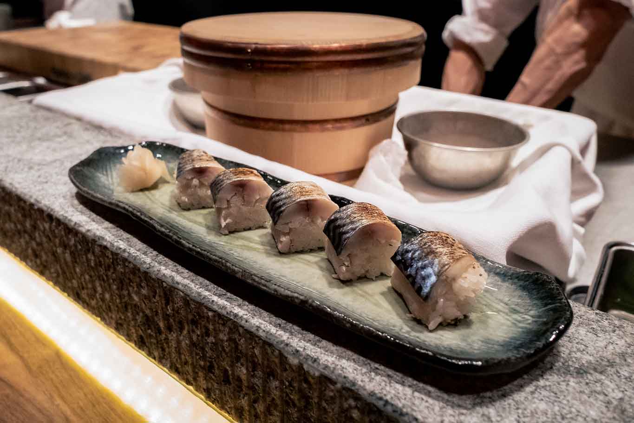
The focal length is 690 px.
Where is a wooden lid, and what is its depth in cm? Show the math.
Position in the image: (300, 38)
Opposite edges: (180, 40), (424, 36)
Size in the image = sqrt((424 - 180)^2 + (40 - 36)^2) = 244 px
Physical size ≈ 22.2 cm
Distance = focal length * physical size / size in the image = 690 * 22.2 / 244 = 62.8 cm
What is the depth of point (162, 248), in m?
0.546
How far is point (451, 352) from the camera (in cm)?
42.8
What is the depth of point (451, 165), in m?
0.649
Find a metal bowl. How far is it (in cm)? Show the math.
Position in the image: (460, 146)
Opposite edges: (405, 142), (517, 150)
Size in the image = sqrt((517 - 405)^2 + (150 - 142)^2) = 112 px
Physical size ≈ 10.9 cm
Distance = focal length * physical size / size in the image = 690 * 10.9 / 112 = 67.2 cm
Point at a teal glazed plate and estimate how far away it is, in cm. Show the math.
Position in the image: (350, 306)
Opposite edges: (68, 172), (548, 347)
Size in the image = sqrt((548 - 68)^2 + (347 - 172)^2) = 511 px
Physical size ≈ 34.7 cm
Distance = focal length * physical size / size in the image = 690 * 34.7 / 511 = 46.9 cm
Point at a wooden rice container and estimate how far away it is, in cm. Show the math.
Position in the image: (302, 84)
Opposite edges: (184, 76), (415, 84)
Size in the image = sqrt((415 - 184)^2 + (84 - 76)^2) = 231 px
Physical size ≈ 21.4 cm
Distance = focal length * physical size / size in the image = 690 * 21.4 / 231 = 63.9 cm
